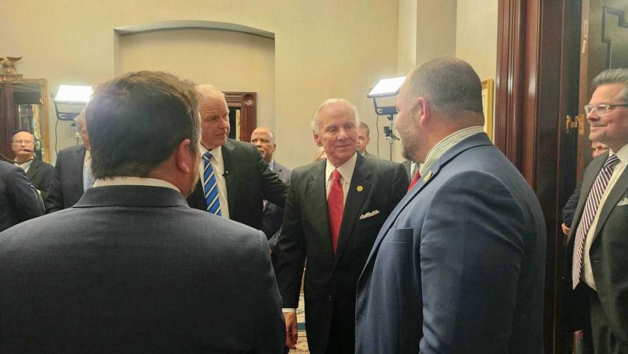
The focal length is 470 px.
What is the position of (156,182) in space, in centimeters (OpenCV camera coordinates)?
(-31, 1, 91)

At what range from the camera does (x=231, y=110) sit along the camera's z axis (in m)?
6.80

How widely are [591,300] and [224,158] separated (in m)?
1.78

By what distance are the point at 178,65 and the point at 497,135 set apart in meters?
4.87

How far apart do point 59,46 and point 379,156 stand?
4.42 metres

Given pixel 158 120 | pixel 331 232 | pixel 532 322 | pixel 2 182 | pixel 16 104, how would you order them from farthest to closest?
pixel 16 104 → pixel 2 182 → pixel 331 232 → pixel 532 322 → pixel 158 120

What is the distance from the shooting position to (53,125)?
6.11 metres

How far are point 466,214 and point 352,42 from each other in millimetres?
5586

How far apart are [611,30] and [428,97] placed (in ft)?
7.16

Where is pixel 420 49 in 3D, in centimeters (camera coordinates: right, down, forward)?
(124, -148, 542)

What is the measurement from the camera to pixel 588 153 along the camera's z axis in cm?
279

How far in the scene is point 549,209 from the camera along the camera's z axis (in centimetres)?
284

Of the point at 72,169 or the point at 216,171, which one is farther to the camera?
the point at 72,169

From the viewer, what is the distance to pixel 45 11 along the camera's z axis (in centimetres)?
604

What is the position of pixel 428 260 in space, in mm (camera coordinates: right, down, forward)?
(255, 187, 1044)

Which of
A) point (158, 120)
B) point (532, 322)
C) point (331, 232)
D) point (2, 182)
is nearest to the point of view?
point (158, 120)

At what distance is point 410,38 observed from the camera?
18.5 ft

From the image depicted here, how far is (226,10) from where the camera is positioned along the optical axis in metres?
6.27

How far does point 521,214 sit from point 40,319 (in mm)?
990

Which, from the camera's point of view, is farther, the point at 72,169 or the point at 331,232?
the point at 72,169

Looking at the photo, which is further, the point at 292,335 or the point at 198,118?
the point at 292,335

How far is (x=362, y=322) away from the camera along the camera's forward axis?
1299 mm

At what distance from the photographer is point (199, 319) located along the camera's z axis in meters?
0.87
